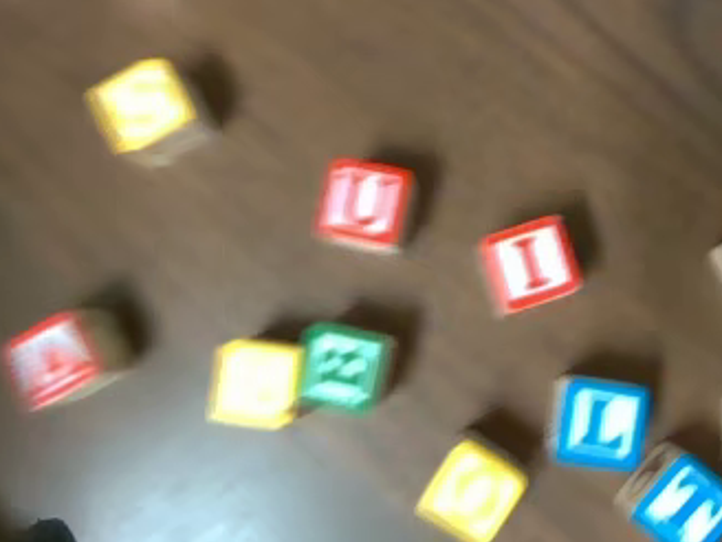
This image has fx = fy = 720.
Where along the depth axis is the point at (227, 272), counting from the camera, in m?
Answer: It's 0.315m away.
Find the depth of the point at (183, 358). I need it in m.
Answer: Estimated at 0.315m.
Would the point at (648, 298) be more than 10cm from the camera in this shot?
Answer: Yes
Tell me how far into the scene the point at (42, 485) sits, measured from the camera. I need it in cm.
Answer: The point at (42, 485) sits about 32.2cm away.
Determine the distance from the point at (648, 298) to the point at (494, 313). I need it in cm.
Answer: Estimated: 6.4cm.
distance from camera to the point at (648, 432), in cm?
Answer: Approximately 28.2cm.
